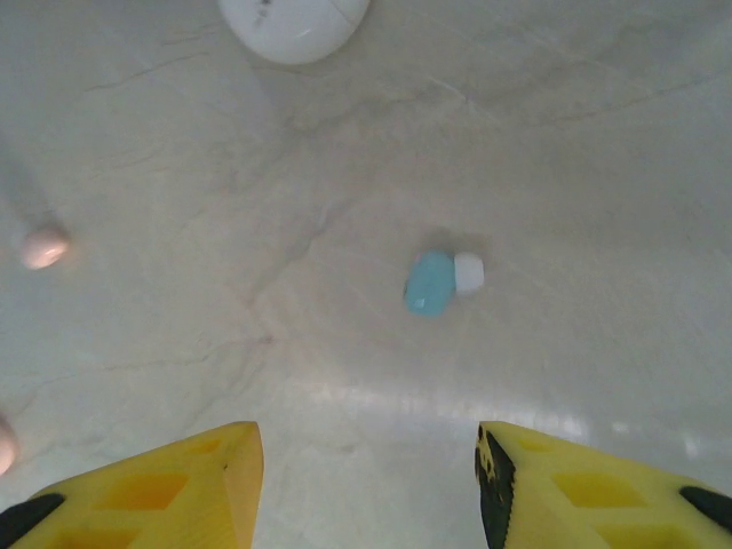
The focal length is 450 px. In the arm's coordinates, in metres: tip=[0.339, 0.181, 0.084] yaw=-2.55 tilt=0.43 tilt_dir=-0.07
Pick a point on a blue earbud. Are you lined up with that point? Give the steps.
Blue earbud: at (440, 284)
Where the gripper would land: (434, 339)
Error right in the picture ≈ 0.004 m
Error up in the picture ≈ 0.022 m
Picture right, in the arm's axes = (cos(yaw), sin(yaw)) = (cos(-2.55), sin(-2.55)) = (-0.830, -0.558)
Picture up, in the arm's axes = (-sin(yaw), cos(yaw)) = (0.558, -0.830)
Move = error right · picture right + error up · picture up = 0.004 · (-0.830, -0.558) + 0.022 · (0.558, -0.830) = (0.009, -0.020) m
Target = tip + move = (0.339, 0.181) + (0.009, -0.020) = (0.348, 0.161) m
Length of the move = √(0.009² + (-0.020)²) = 0.022 m
Lined up (within 0.02 m)? 0.022 ≥ 0.02, so no
